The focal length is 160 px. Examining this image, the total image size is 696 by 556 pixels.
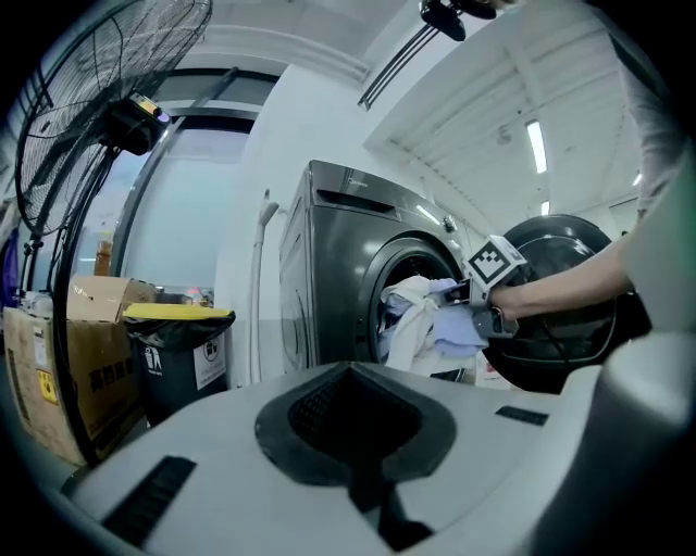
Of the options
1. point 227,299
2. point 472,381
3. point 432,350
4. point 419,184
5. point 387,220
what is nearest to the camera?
point 432,350

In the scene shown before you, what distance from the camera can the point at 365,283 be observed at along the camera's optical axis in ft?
0.973

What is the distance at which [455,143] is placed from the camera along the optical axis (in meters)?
1.719

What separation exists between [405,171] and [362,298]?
8.136ft

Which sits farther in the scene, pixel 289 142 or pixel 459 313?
pixel 289 142

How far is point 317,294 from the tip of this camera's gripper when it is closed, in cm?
15.6

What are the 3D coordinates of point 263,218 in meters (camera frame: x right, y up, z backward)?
(-0.252, 0.185, -0.449)

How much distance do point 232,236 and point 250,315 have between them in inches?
27.18

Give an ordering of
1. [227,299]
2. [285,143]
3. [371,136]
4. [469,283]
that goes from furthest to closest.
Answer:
[371,136]
[285,143]
[227,299]
[469,283]

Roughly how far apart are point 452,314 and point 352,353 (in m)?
0.202

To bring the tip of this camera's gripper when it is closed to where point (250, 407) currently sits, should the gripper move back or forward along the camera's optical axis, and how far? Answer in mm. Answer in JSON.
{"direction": "back", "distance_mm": 56}

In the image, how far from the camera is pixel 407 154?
6.589 ft

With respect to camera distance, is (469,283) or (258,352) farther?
(258,352)

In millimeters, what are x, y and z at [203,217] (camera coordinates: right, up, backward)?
(-1171, 509, -1045)

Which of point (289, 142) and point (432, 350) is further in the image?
point (289, 142)

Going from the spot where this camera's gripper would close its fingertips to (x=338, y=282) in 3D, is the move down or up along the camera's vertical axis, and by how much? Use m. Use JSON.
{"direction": "up", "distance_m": 0.048}

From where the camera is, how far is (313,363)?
0.813 feet

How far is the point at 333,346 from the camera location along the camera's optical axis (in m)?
0.250

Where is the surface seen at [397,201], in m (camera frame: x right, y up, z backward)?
(0.126, 0.197, -0.379)

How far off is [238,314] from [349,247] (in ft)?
2.645

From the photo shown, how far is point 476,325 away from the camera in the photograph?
24.3 cm

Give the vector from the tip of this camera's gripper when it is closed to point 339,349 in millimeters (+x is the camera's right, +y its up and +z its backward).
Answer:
(-20, -60, -144)

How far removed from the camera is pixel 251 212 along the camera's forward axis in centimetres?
92.4

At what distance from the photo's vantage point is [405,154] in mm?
1987

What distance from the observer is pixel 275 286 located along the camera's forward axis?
92.0 centimetres

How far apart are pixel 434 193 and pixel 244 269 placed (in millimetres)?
2982

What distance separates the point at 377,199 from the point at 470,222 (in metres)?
4.336
